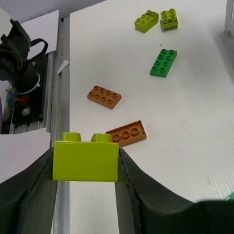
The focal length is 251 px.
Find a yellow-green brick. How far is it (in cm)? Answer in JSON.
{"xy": [86, 161], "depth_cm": 12.3}
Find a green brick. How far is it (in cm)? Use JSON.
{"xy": [164, 63], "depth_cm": 47.7}
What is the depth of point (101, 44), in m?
0.587
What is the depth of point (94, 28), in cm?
63.5
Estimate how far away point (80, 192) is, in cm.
39.9
